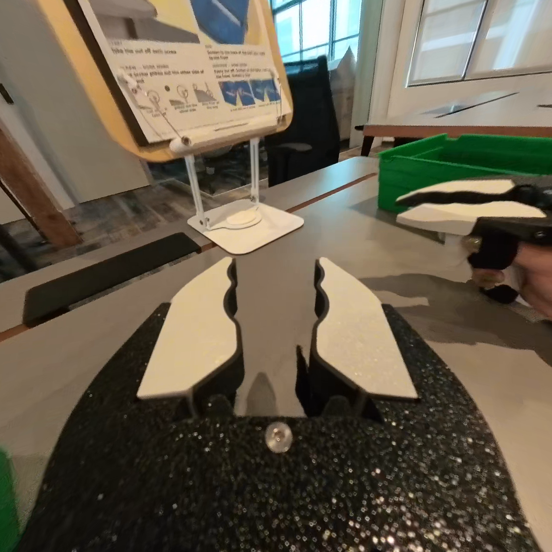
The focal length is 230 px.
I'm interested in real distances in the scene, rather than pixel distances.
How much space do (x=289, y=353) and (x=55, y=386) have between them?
232 mm

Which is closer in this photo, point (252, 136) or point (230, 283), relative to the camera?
point (230, 283)

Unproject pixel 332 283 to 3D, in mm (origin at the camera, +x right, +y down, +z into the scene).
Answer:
(25, 3, 105)

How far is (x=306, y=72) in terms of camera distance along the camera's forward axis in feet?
3.735

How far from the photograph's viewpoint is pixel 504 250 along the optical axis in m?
0.190

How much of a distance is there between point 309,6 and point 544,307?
5.924m

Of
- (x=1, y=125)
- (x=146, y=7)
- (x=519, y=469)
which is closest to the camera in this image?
(x=519, y=469)

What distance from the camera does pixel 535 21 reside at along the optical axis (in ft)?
7.949

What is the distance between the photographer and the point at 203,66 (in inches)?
13.15

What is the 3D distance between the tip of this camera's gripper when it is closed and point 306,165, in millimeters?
1272

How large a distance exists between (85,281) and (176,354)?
1.320ft

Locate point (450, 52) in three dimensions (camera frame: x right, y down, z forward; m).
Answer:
(2.241, -2.871, 2.971)

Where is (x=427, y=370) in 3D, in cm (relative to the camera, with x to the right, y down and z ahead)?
(4.4, 2.8, 6.8)

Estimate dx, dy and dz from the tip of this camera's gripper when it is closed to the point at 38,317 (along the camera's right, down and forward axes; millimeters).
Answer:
(-318, 65, 166)

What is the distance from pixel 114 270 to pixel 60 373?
0.189 m

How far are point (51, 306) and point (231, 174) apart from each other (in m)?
3.089

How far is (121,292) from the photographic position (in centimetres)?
33.5

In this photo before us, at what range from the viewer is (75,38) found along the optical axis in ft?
0.804

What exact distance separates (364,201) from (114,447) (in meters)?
0.552

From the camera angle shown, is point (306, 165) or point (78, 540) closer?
point (78, 540)

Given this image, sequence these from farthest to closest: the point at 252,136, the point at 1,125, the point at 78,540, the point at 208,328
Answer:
the point at 1,125 → the point at 252,136 → the point at 208,328 → the point at 78,540

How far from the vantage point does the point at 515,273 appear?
0.215 meters

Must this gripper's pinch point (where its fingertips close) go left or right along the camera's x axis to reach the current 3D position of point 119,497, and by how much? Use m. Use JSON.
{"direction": "left", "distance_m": 0.028}

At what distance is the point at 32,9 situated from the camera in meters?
2.154

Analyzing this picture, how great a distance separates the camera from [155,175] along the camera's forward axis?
3.696m

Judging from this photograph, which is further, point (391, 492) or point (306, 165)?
point (306, 165)

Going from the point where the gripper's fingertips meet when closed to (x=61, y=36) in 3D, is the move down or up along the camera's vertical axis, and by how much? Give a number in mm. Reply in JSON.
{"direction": "up", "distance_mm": 237}
